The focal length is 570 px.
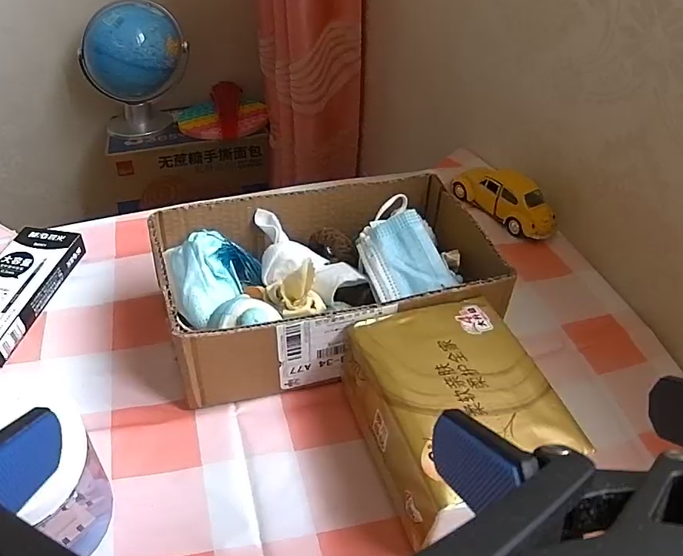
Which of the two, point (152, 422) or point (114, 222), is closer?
point (152, 422)

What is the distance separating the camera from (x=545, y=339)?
416mm

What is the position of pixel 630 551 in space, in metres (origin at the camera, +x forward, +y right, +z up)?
(0.065, 0.041, -0.036)

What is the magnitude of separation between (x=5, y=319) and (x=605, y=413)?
44.2 centimetres

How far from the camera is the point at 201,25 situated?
3.861 ft

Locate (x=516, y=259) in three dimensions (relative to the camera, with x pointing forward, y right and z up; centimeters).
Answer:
(49.9, 15.8, 1.7)

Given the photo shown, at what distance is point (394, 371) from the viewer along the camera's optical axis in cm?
30.6

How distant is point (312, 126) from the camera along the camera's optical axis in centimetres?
95.7

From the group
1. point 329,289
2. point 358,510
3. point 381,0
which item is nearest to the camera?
point 358,510

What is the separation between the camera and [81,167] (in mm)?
1269

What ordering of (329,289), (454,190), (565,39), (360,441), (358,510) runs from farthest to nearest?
(454,190) → (565,39) → (329,289) → (360,441) → (358,510)

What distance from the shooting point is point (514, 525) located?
7.6cm

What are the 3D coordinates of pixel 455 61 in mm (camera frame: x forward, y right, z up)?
(671, 148, 266)

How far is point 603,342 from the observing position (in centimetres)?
41.6

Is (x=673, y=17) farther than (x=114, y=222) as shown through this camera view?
No

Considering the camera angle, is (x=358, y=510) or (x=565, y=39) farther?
(x=565, y=39)

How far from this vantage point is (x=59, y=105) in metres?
1.162

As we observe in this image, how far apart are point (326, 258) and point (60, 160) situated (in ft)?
3.552

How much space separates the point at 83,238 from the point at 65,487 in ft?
1.038

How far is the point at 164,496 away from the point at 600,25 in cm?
48.8

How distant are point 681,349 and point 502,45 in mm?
361

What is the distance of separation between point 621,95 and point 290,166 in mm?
677

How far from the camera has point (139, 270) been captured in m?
0.464
